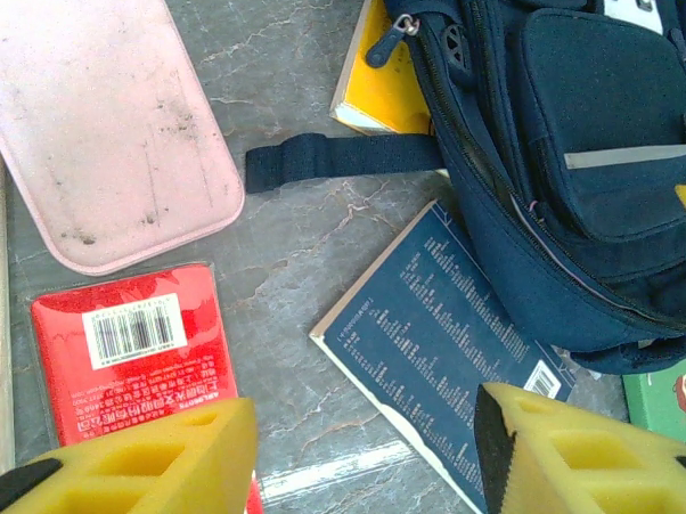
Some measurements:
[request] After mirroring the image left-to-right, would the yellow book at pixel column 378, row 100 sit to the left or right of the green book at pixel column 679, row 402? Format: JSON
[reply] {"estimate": "right"}
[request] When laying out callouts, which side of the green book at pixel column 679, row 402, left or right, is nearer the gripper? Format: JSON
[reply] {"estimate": "left"}
